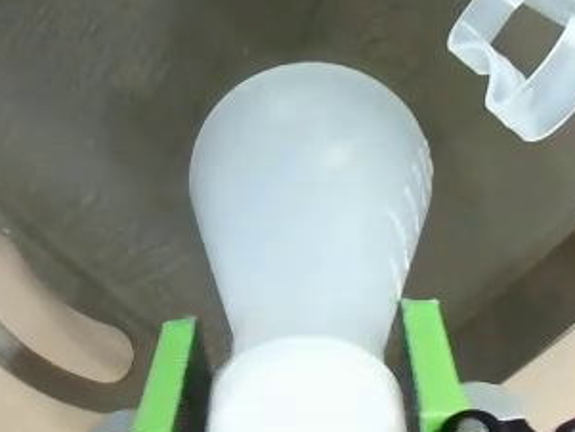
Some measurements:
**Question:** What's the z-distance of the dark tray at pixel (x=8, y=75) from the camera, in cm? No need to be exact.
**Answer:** 24 centimeters.

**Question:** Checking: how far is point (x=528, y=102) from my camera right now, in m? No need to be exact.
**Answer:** 0.14 meters.

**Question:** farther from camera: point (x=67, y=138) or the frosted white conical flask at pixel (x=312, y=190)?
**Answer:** Point (x=67, y=138).

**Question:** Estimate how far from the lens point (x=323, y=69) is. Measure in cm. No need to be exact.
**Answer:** 23 centimeters.

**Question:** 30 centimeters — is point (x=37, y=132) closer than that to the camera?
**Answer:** Yes.

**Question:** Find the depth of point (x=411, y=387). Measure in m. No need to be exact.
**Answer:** 0.13 meters.

